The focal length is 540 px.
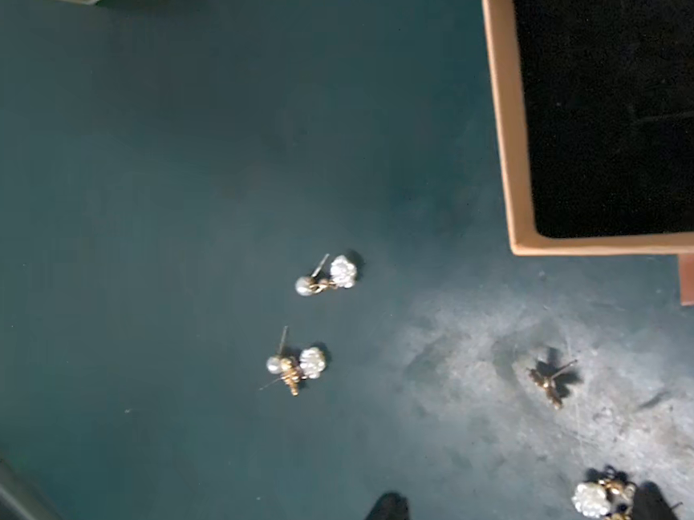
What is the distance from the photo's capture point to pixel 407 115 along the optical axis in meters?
0.20

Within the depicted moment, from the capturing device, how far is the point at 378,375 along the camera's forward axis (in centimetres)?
22.6

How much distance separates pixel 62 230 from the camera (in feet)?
1.22

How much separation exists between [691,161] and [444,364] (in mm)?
115

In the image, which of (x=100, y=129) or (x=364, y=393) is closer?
(x=364, y=393)

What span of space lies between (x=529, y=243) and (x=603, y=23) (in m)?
0.06

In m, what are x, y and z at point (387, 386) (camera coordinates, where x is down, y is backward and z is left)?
(0.047, -0.223, -0.018)

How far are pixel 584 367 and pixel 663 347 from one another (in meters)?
0.03

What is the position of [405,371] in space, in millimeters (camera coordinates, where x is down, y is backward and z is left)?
(41, -216, -25)

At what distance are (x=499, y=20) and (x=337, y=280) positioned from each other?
12.3 cm

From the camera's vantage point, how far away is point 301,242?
0.24m

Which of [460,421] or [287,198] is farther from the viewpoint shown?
[287,198]

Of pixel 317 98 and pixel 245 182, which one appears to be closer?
pixel 317 98

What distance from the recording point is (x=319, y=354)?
0.24 meters

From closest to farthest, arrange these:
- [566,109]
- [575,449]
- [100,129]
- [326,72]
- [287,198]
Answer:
[566,109], [575,449], [326,72], [287,198], [100,129]

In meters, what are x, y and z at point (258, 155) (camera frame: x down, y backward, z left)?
(-0.043, -0.252, 0.035)

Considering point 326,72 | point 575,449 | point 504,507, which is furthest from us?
point 326,72

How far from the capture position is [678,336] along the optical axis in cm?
14.4

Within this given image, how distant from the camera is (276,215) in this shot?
9.86 inches

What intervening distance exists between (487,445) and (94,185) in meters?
0.26

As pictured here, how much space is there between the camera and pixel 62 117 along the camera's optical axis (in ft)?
1.16

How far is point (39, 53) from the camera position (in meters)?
0.36

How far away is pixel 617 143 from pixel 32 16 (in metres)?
0.35
